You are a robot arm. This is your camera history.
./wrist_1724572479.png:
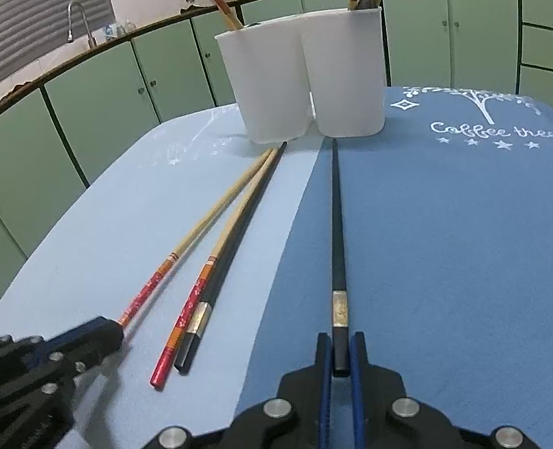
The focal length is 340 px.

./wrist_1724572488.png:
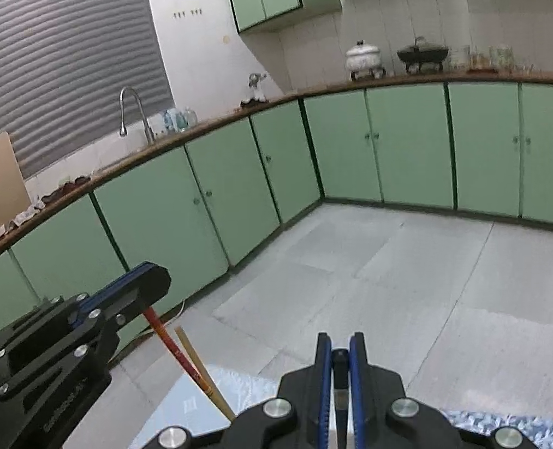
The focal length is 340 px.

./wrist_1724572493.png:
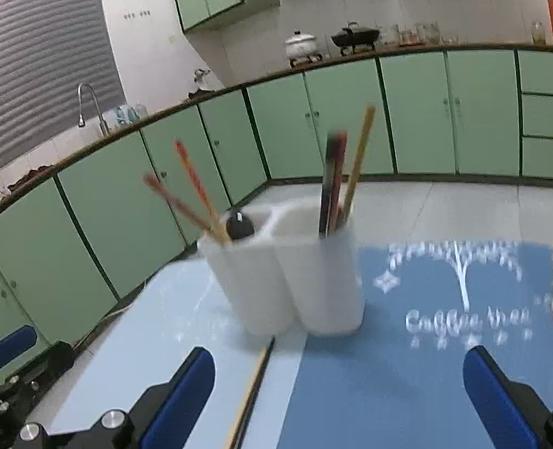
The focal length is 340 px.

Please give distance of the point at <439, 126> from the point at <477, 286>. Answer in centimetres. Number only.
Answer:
153.0
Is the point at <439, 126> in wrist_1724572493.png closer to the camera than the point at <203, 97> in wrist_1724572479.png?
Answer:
Yes.
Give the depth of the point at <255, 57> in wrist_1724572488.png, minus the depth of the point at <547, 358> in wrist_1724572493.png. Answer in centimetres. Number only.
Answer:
219.2
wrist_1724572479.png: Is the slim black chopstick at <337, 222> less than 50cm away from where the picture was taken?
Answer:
Yes.
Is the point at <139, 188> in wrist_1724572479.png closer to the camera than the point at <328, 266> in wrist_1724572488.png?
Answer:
Yes.
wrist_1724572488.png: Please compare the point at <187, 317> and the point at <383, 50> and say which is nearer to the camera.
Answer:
point at <187, 317>
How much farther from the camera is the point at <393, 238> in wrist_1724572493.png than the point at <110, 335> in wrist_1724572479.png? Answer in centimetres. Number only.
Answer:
121.3
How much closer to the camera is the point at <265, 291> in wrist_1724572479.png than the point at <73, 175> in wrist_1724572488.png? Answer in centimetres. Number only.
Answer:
146.3
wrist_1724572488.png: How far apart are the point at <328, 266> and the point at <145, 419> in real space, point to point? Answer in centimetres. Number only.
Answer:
108.8
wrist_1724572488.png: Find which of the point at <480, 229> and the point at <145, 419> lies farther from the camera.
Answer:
point at <480, 229>
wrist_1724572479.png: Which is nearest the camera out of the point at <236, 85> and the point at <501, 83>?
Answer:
point at <236, 85>
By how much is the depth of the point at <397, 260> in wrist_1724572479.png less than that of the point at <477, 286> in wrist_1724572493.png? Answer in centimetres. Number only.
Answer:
14.3
